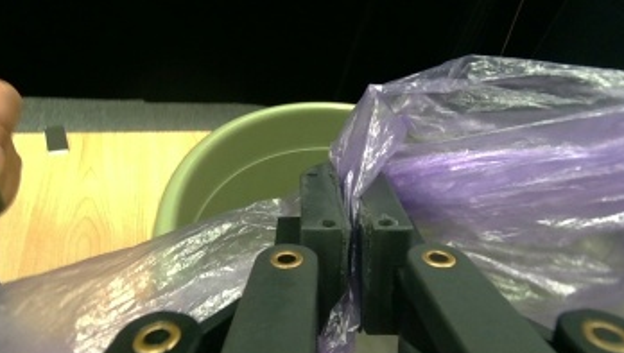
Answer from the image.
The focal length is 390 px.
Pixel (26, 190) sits 0.38 m from the camera.
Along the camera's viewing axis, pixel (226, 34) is 1.27 m out.
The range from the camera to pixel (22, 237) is 0.35 m.
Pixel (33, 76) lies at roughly 1.22 m from the camera.
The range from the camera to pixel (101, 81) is 1.28 m.
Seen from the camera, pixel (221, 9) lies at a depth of 1.20 m.
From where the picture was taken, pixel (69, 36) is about 1.16 m away.
